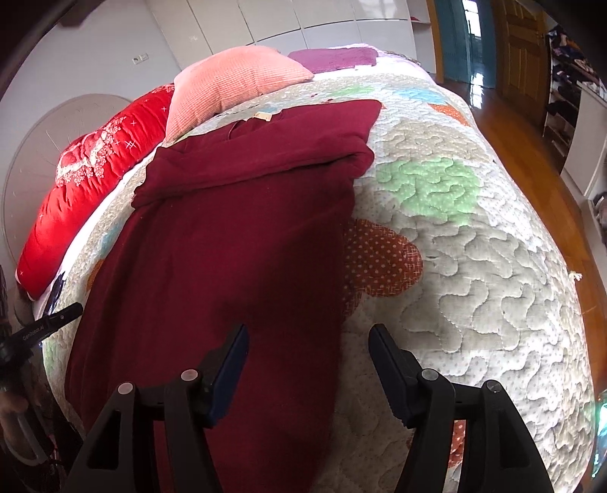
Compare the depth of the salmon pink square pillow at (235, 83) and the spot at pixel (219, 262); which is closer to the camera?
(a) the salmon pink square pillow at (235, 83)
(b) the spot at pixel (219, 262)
b
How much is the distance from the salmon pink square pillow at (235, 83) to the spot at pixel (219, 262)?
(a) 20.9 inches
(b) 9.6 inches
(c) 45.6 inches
a
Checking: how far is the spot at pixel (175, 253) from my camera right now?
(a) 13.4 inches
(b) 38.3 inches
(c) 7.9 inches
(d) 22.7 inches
c
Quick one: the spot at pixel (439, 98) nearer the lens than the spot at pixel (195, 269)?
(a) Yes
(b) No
b
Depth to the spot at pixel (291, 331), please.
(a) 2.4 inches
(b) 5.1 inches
b
